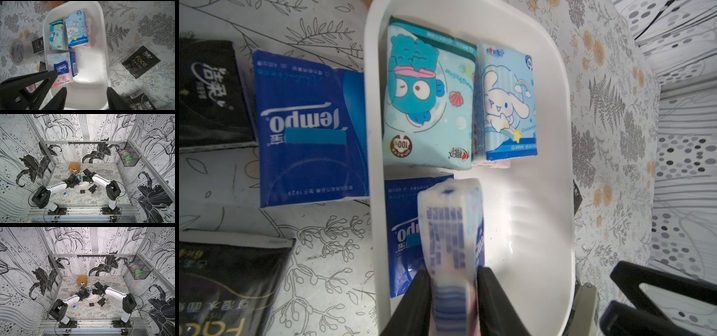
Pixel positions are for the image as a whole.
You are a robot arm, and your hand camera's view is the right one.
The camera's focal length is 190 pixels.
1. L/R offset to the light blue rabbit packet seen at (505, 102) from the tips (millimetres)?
37mm to the right.
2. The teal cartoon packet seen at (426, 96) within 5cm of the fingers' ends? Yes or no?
No.
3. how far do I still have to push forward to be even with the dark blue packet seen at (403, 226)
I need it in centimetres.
3.0cm.
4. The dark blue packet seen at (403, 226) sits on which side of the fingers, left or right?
Left.
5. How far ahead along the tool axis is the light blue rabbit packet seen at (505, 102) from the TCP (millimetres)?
72mm.
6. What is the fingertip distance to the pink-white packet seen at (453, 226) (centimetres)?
3.4cm.
